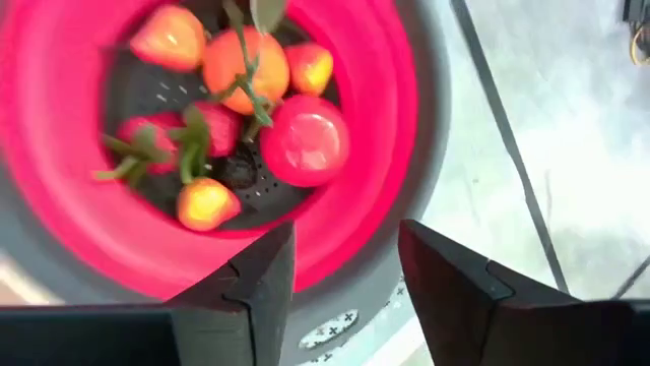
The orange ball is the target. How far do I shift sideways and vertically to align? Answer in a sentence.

The move is 56 mm left and 53 mm up.

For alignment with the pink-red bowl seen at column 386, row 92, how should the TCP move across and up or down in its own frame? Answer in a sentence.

Move 26 mm right and 37 mm up.

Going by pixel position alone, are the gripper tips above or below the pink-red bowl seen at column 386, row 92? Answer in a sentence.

The gripper tips appear below the pink-red bowl seen at column 386, row 92 in the picture.

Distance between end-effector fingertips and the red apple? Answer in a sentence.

It's 89 mm.

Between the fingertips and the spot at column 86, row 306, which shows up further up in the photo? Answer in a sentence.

In the photo, the fingertips appear further up.

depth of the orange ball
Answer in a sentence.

That's 164 mm.

